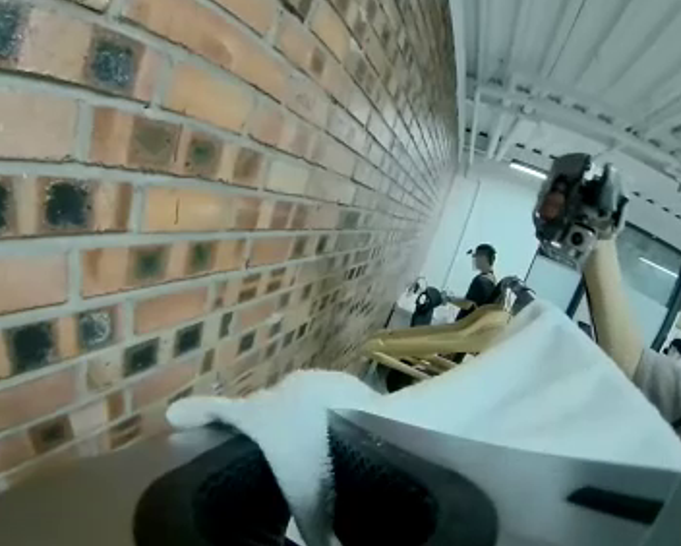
Question: Depth to the surface at (101, 122), please. Round it. Reply in plain English.
Answer: Seen from the camera, the surface at (101, 122) lies at a depth of 7 inches.

Question: Is the surface at (101, 215) or the surface at (211, 328) the nearer one? Reply in plain English.
Answer: Between the surface at (101, 215) and the surface at (211, 328), the lens is nearest to the surface at (101, 215).

Question: Let me know the depth of the surface at (260, 80). Round it. Reply in plain English.
Answer: The depth of the surface at (260, 80) is 12 inches.

